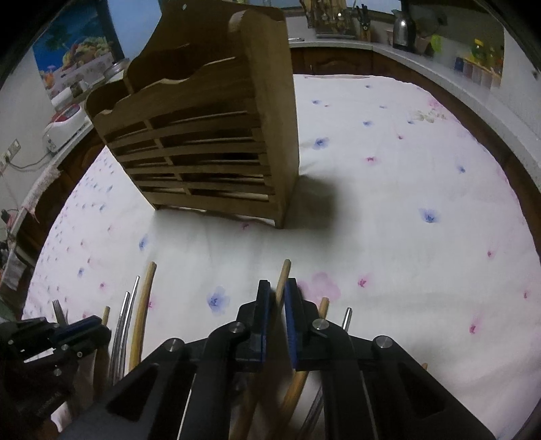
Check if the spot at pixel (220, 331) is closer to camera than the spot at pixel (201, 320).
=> yes
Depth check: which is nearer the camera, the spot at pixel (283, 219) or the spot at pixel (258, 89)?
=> spot at pixel (258, 89)
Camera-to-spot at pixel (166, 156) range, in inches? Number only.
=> 4.8
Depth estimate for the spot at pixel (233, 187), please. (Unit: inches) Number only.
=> 5.2
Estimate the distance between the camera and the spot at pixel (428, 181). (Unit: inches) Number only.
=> 6.0
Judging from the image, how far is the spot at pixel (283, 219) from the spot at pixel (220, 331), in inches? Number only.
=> 3.8
